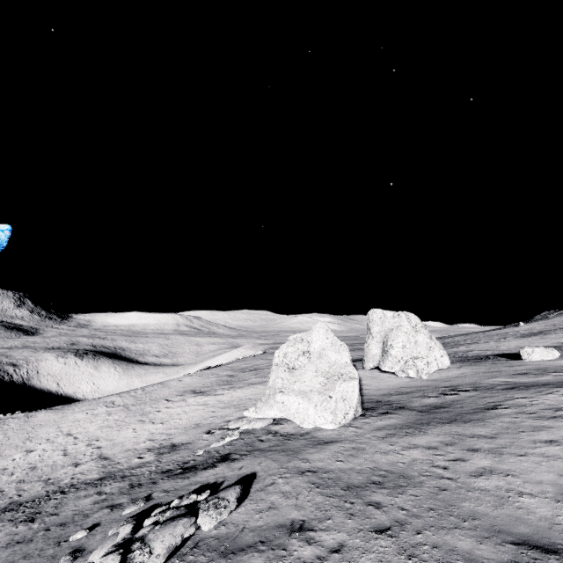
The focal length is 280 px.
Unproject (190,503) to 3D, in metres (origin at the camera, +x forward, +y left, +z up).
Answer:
(10.18, 3.29, -8.03)

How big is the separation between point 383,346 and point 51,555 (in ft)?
80.5

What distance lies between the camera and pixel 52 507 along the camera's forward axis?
14.8 m

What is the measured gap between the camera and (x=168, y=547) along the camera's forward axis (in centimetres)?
787

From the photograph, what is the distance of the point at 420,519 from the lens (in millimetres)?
7547

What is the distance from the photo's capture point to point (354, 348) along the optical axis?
68.2 m

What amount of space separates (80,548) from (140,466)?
7.87 metres

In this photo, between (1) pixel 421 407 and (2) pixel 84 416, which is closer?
(1) pixel 421 407

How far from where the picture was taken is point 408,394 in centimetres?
1905

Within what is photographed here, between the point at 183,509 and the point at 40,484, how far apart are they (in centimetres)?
1714

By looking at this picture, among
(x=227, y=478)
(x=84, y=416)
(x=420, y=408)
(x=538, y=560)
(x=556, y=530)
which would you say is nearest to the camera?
(x=538, y=560)

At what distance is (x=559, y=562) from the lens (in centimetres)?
582

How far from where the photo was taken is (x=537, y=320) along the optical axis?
6769 centimetres

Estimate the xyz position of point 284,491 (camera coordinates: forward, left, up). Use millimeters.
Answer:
(9922, -109, -7395)

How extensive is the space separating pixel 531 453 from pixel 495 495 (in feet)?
9.50

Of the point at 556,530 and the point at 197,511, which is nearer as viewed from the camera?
the point at 556,530

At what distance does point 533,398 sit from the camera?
551 inches

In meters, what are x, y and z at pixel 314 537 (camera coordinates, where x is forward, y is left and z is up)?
(7.43, -0.87, -6.76)

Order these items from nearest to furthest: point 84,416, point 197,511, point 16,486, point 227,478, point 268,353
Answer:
point 197,511 → point 227,478 → point 16,486 → point 84,416 → point 268,353

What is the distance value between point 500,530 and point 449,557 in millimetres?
1712

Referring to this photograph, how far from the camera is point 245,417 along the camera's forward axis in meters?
20.5

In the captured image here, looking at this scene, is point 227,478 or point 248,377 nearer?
point 227,478

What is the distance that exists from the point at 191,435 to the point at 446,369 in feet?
71.4
